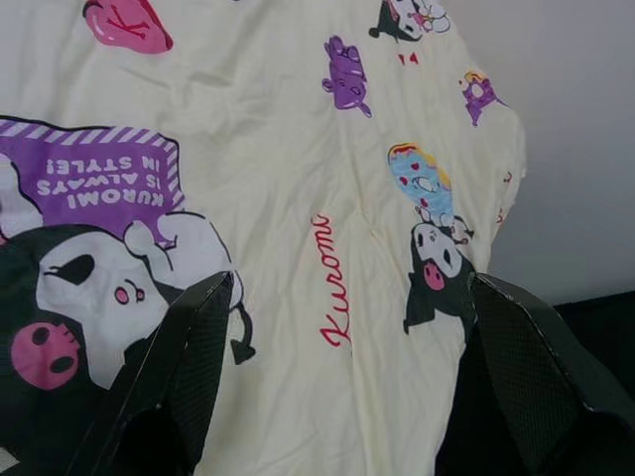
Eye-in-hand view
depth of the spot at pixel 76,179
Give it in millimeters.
273 millimetres
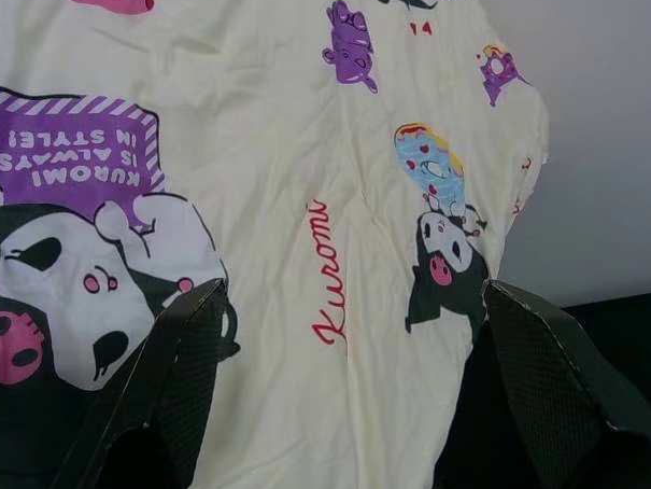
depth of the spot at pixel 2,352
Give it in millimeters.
220 millimetres
